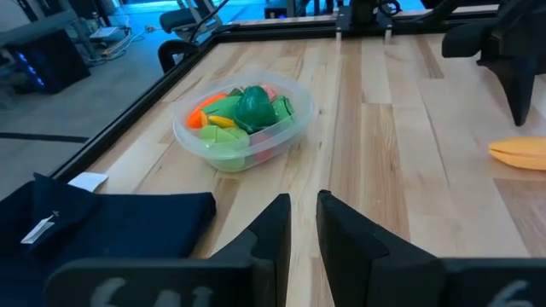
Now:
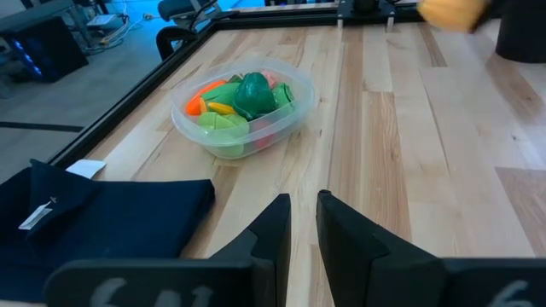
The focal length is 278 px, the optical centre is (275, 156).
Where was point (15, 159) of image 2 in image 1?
[17, 170]
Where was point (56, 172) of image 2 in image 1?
[58, 186]
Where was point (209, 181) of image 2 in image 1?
[210, 193]
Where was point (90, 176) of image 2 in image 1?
[92, 190]
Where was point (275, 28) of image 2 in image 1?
[274, 41]
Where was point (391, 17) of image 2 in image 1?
[388, 30]
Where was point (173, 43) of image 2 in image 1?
[175, 56]
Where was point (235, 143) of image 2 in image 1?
[235, 156]
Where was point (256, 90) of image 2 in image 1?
[256, 104]
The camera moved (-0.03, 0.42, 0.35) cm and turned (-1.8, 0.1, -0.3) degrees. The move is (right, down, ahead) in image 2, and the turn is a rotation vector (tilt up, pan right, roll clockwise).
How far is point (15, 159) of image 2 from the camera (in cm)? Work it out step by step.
Same point in image 1: (17, 170)
Lens distortion: small
With the camera's turn undone = (17, 170) rotated by (1.8, -0.1, 0.3) degrees = (16, 160)
Shift in x = 16 - 15 = 1 px, too small to triangulate
Depth ≈ 183.6 cm
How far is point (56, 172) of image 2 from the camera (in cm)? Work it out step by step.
Same point in image 1: (58, 186)
Lens distortion: small
With the camera's turn undone = (58, 186) rotated by (1.8, -0.1, 0.3) degrees = (58, 176)
Shift in y = 176 - 172 = 4 px, too small to triangulate
Depth ≈ 28.9 cm
